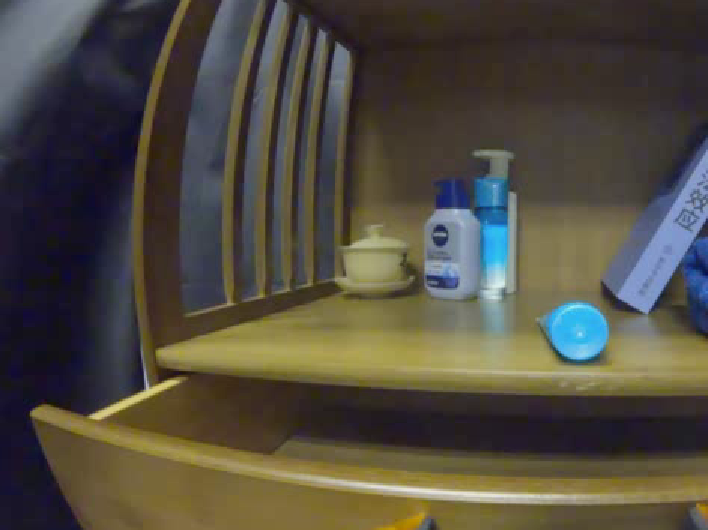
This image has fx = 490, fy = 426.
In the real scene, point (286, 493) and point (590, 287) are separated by 50 centimetres, point to point.
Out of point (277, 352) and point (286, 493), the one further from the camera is point (277, 352).
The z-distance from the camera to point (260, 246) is 47 centimetres.
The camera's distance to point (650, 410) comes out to 35 centimetres.
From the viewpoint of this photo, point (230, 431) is 36 centimetres away.
